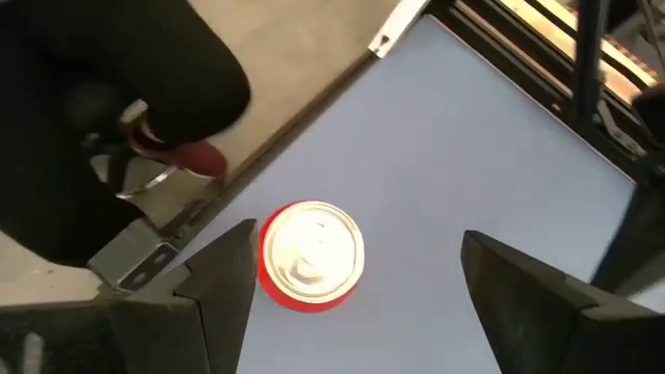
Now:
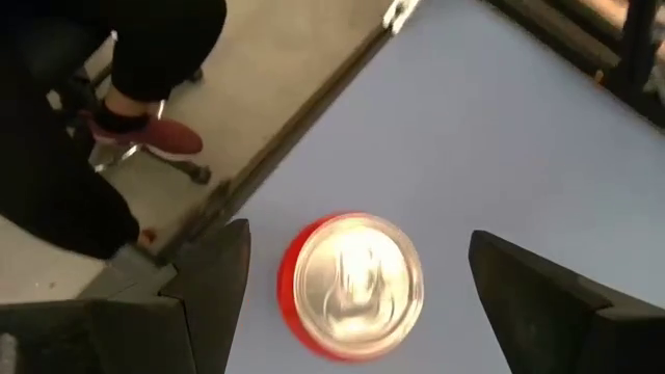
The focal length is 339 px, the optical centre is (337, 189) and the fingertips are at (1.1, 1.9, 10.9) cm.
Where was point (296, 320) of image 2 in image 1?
[267, 278]
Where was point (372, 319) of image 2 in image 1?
[325, 277]
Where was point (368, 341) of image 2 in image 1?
[322, 293]
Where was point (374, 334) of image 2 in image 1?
[327, 288]
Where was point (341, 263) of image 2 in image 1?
[300, 237]
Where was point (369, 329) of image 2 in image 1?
[323, 285]
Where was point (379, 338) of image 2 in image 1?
[331, 290]
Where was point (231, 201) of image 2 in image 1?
[227, 190]
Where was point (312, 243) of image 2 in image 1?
[280, 221]
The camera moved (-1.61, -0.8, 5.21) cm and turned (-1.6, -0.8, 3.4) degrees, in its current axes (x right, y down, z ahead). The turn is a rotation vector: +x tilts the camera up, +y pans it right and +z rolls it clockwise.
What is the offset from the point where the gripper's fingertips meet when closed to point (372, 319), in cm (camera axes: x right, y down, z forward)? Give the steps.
Same point in image 1: (325, 277)
Lens distortion: small
Without the rotation = (325, 277) rotated by (1.6, 0.8, -3.4) degrees = (335, 267)
Shift in y = 267 - 319 = -52 px
Pixels from centre = 267 - 189 = 78 px
Depth = (focal length * move down - pixels from centre * move ahead) / shift = (339 * (-0.8) - 78 * 5.21) / (-52) = (-271.2 - 406.38) / (-52) = -677.58 / (-52) = 13.0 cm
Right of the camera = (x - centre x) * depth / focal length = (372 - 337) * 13.0 / 339 = 1.3 cm
Down from the camera = (y - centre y) * depth / focal length = (319 - 189) * 13.0 / 339 = 5.0 cm
Offset = (right, down, depth) - fingertips = (1.3, 5.0, 13.0) - (1.1, 1.9, 10.9) = (0.2, 3.1, 2.1) cm
Would closing now pinch that exact spot? no
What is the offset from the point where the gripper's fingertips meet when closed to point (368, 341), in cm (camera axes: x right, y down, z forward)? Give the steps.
Same point in image 1: (322, 293)
Lens distortion: small
Without the rotation = (322, 293) rotated by (1.6, 0.8, -3.4) degrees = (333, 283)
Shift in y = 283 - 341 = -58 px
Pixels from centre = 283 - 189 = 94 px
Depth = (focal length * move down - pixels from centre * move ahead) / shift = (339 * (-0.8) - 94 * 5.21) / (-58) = (-271.2 - 489.74) / (-58) = -760.94 / (-58) = 13.1 cm
Right of the camera = (x - centre x) * depth / focal length = (368 - 337) * 13.1 / 339 = 1.2 cm
Down from the camera = (y - centre y) * depth / focal length = (341 - 189) * 13.1 / 339 = 5.9 cm
Offset = (right, down, depth) - fingertips = (1.2, 5.9, 13.1) - (1.1, 1.9, 10.9) = (0.1, 4.0, 2.2) cm
Would closing now pinch that exact spot? no
